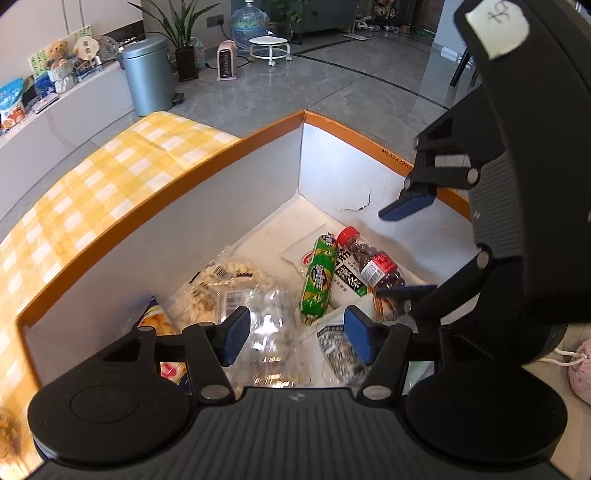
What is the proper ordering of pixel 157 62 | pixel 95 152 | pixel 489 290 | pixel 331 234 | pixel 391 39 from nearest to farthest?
pixel 489 290, pixel 331 234, pixel 95 152, pixel 157 62, pixel 391 39

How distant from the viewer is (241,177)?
215mm

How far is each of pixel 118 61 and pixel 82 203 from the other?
4.095 ft

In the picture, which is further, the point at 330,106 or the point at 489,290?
the point at 330,106

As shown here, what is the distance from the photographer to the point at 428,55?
7.584 feet

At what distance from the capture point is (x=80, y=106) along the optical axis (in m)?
0.892

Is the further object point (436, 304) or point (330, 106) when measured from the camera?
point (330, 106)

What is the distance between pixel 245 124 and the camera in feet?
3.634

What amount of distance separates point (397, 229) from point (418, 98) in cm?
167.0

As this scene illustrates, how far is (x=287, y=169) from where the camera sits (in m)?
0.261

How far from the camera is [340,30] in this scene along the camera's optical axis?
2.362 meters

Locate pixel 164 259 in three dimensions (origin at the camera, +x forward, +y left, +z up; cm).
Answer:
(19.3, 10.0, -1.0)

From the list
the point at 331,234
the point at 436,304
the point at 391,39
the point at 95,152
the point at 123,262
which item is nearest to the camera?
the point at 436,304

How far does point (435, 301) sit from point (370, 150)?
0.142 metres

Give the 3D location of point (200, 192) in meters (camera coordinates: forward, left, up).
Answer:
(0.188, 0.070, 0.039)

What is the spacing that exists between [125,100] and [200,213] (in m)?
1.440

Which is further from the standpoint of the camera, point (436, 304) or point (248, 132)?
point (248, 132)

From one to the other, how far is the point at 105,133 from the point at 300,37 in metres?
1.748

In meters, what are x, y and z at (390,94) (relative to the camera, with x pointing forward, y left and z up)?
(1.411, -0.566, 0.919)

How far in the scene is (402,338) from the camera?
0.289 ft

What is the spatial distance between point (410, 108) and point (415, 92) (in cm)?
30.9

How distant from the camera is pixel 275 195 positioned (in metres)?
0.268

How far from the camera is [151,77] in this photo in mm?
1001
